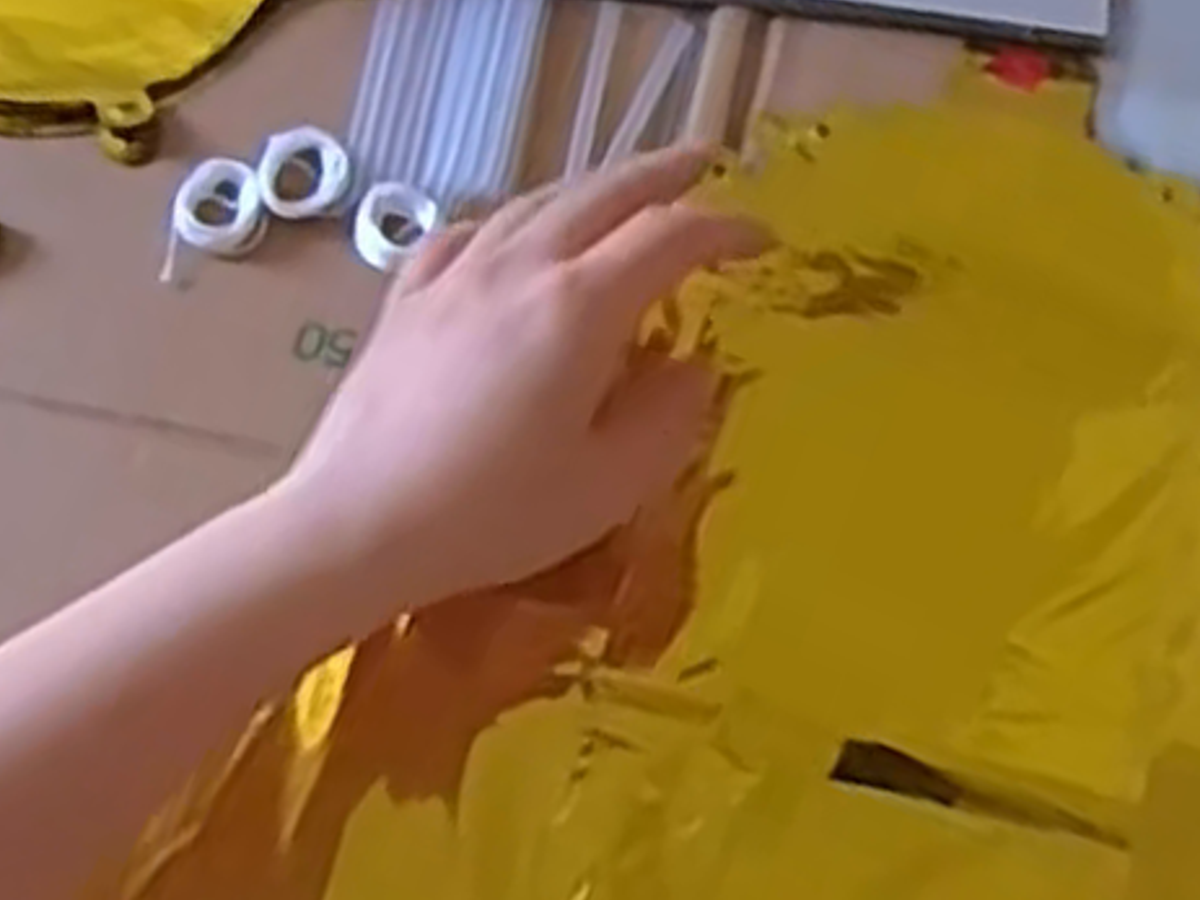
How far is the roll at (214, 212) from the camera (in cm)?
53.1
